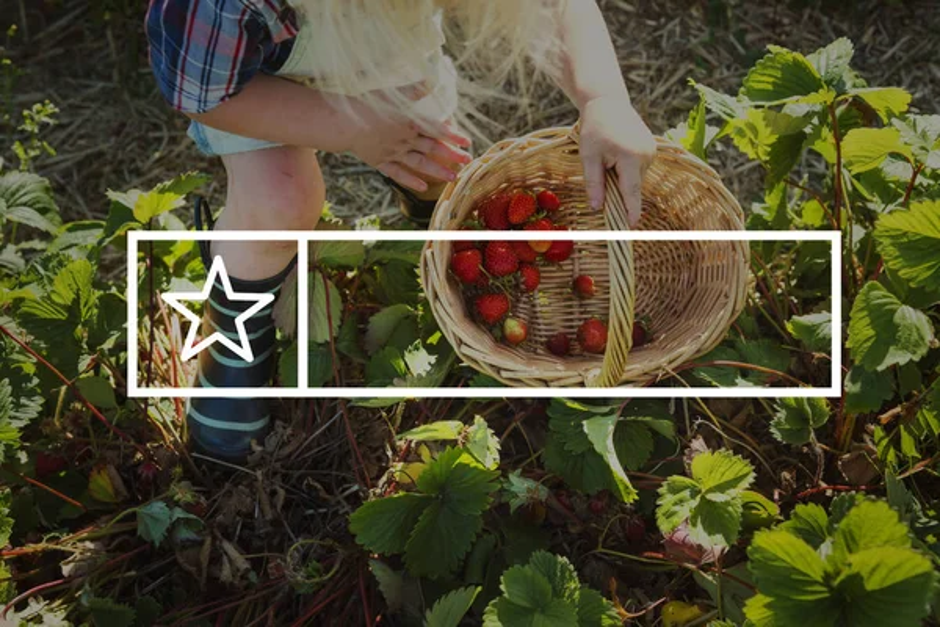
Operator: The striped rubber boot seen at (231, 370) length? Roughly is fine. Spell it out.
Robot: Twenty-three centimetres
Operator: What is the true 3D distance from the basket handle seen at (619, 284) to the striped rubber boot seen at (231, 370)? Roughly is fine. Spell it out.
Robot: Thirty-eight centimetres
